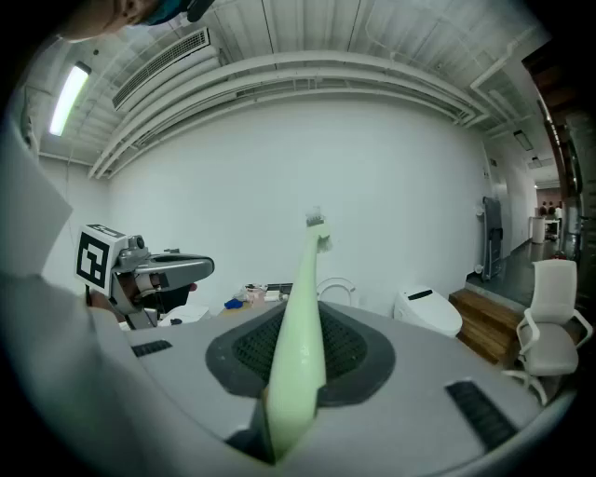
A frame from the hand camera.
In camera coordinates, the pale green toilet brush located at (301, 331) has a depth of 0.07m.
The camera's distance to point (355, 151) comes out to 1.17m.
The camera sees point (239, 132) at a depth of 1.20m.
Looking through the camera, point (288, 262) is about 1.25m away.
